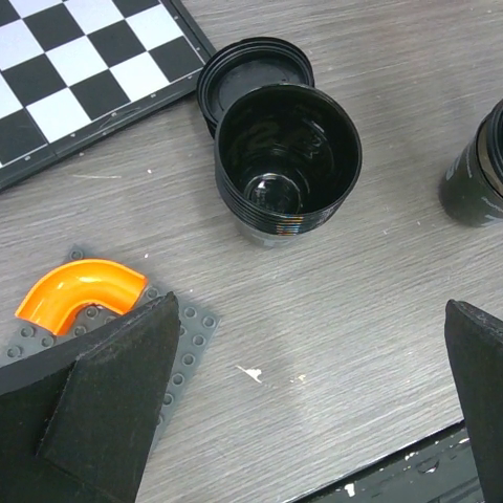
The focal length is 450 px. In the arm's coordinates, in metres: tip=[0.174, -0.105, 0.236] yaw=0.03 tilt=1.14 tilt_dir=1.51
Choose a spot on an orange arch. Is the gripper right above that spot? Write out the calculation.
Orange arch: pixel (88, 282)
Spot straight below the gripper: (259, 348)
Gap right in the picture ≈ -0.127 m
Gap up in the picture ≈ 0.043 m
Picture right, in the arm's axes = (cos(yaw), sin(yaw)) = (cos(0.03), sin(0.03)) = (1.000, 0.030)
Picture up, in the arm's axes = (-sin(yaw), cos(yaw)) = (-0.030, 1.000)
Move = gap right * picture right + gap up * picture up = -0.127 * (1.000, 0.030) + 0.043 * (-0.030, 1.000) = (-0.128, 0.039) m
Goal = tip + move = (0.174, -0.105) + (-0.128, 0.039) = (0.046, -0.066) m
Distance to move = sqrt((-0.128)^2 + 0.039^2) = 0.134 m
Lined up (within 0.02 m)? 0.134 >= 0.02, so no
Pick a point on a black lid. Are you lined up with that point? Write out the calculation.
Black lid: pixel (264, 60)
Spot straight below the gripper: (259, 348)
Gap right in the picture ≈ -0.009 m
Gap up in the picture ≈ 0.229 m
Picture right, in the arm's axes = (cos(yaw), sin(yaw)) = (cos(0.03), sin(0.03)) = (1.000, 0.030)
Picture up, in the arm's axes = (-sin(yaw), cos(yaw)) = (-0.030, 1.000)
Move = gap right * picture right + gap up * picture up = -0.009 * (1.000, 0.030) + 0.229 * (-0.030, 1.000) = (-0.016, 0.229) m
Goal = tip + move = (0.174, -0.105) + (-0.016, 0.229) = (0.158, 0.124) m
Distance to move = sqrt((-0.016)^2 + 0.229^2) = 0.230 m
Lined up (within 0.02 m)? 0.230 >= 0.02, so no
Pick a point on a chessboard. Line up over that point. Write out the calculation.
Chessboard: pixel (14, 78)
Spot straight below the gripper: (259, 348)
Gap right in the picture ≈ -0.204 m
Gap up in the picture ≈ 0.205 m
Picture right, in the arm's axes = (cos(yaw), sin(yaw)) = (cos(0.03), sin(0.03)) = (1.000, 0.030)
Picture up, in the arm's axes = (-sin(yaw), cos(yaw)) = (-0.030, 1.000)
Move = gap right * picture right + gap up * picture up = -0.204 * (1.000, 0.030) + 0.205 * (-0.030, 1.000) = (-0.210, 0.199) m
Goal = tip + move = (0.174, -0.105) + (-0.210, 0.199) = (-0.036, 0.094) m
Distance to move = sqrt((-0.210)^2 + 0.199^2) = 0.289 m
Lined up before the move (within 0.02 m)? 0.289 >= 0.02, so no
